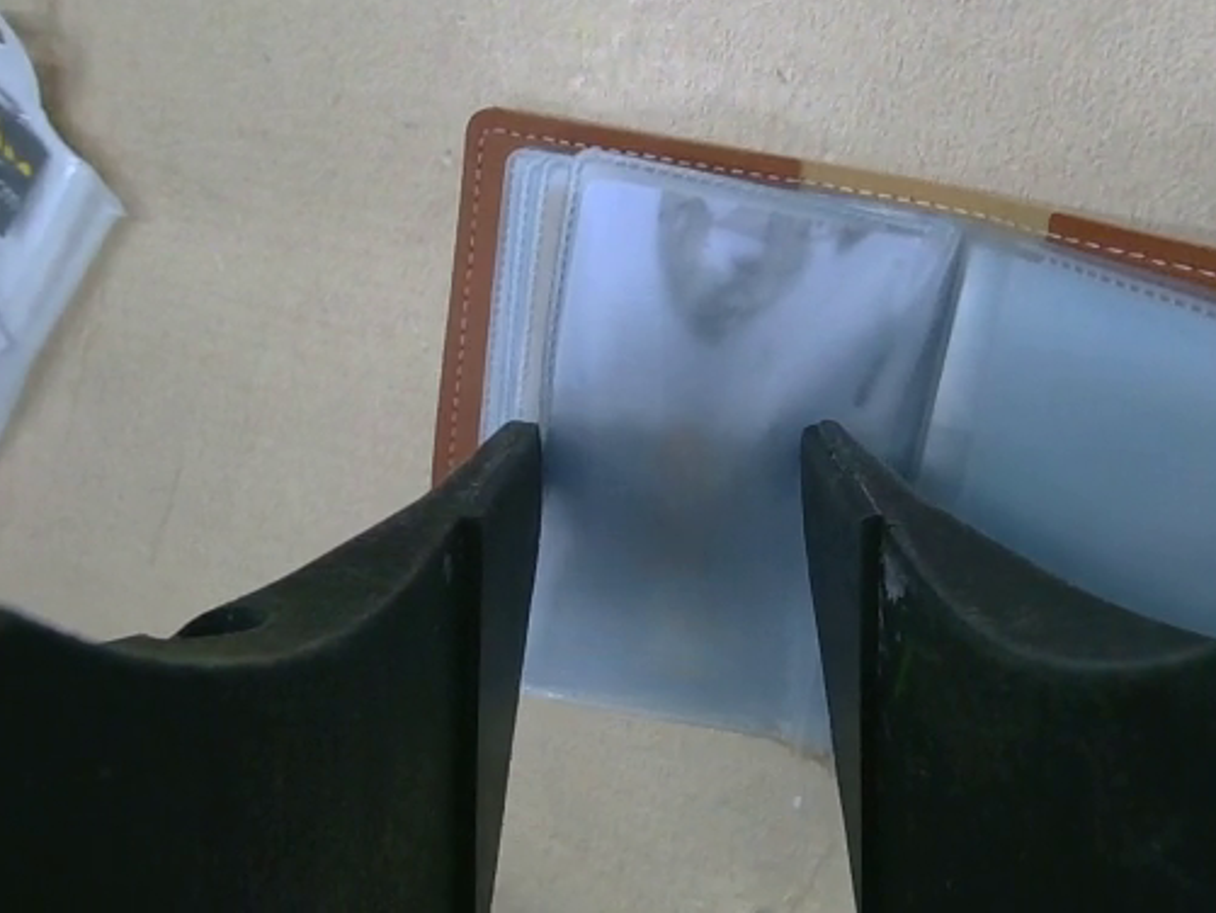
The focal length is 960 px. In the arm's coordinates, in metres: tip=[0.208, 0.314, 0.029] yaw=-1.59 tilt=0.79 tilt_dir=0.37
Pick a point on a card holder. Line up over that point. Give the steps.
Card holder: pixel (1168, 440)
Spot straight below the gripper: (692, 430)
Offset right in the picture ≈ 0.071 m
Offset up in the picture ≈ 0.003 m
Picture right, in the arm's axes = (cos(yaw), sin(yaw)) = (cos(-1.59), sin(-1.59)) = (-0.019, -1.000)
Picture up, in the arm's axes = (-sin(yaw), cos(yaw)) = (1.000, -0.019)
Move = offset right × picture right + offset up × picture up = 0.071 × (-0.019, -1.000) + 0.003 × (1.000, -0.019) = (0.002, -0.071) m
New position = tip + move = (0.208, 0.314) + (0.002, -0.071) = (0.210, 0.243) m
Length of the move = √(0.002² + (-0.071)²) = 0.071 m
Lined up to begin with (within 0.02 m)? 0.071 ≥ 0.02, so no
